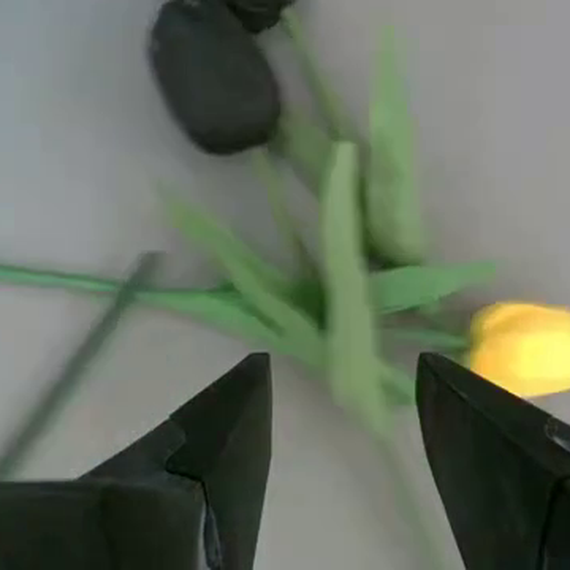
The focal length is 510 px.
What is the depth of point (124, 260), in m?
0.177
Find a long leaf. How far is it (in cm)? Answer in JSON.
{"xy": [393, 206], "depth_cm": 17.6}
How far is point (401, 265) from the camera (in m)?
0.180
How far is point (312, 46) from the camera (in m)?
0.184
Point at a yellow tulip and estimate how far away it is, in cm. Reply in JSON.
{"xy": [540, 350], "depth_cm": 17.0}
